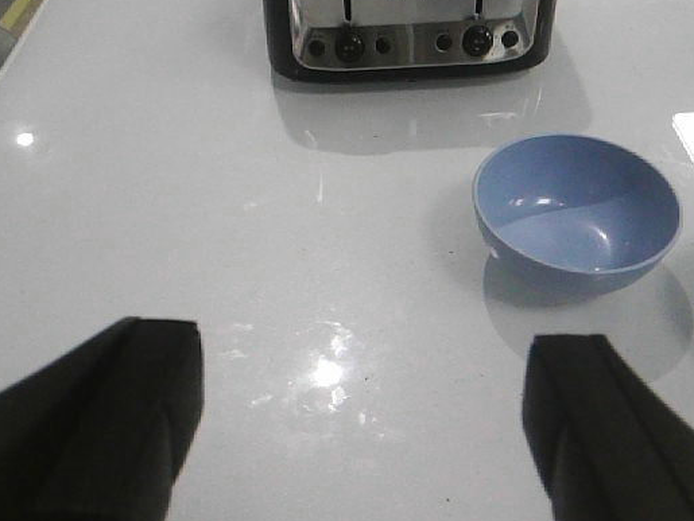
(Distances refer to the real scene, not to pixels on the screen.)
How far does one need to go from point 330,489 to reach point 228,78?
16.81 inches

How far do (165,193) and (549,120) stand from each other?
1.113 ft

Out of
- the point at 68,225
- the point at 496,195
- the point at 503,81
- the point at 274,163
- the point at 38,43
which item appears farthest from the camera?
the point at 38,43

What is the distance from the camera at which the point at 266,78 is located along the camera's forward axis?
0.650 meters

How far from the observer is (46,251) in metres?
0.514

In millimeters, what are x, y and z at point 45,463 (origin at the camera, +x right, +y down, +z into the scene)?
(-34, 23, 79)

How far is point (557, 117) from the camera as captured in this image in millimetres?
583

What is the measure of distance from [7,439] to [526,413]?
7.5cm

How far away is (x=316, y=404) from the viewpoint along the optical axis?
41.2 cm

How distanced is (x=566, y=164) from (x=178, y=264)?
11.73 inches

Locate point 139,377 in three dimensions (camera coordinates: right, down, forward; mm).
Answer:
(-29, 16, 95)

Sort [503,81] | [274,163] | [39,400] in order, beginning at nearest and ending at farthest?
[39,400]
[274,163]
[503,81]

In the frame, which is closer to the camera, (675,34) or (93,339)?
(93,339)

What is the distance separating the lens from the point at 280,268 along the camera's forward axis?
48.7cm

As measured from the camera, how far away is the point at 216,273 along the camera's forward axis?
488 millimetres

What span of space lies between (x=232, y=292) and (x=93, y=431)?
0.393 meters

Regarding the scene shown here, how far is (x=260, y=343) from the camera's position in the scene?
445 millimetres

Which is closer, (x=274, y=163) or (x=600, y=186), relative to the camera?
(x=600, y=186)

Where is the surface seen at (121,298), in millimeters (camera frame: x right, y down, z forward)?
(-159, 26, 479)

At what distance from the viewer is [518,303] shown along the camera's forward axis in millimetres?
452

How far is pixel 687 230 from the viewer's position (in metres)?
0.486

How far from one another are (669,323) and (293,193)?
0.964 ft

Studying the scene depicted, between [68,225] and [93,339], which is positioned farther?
[68,225]
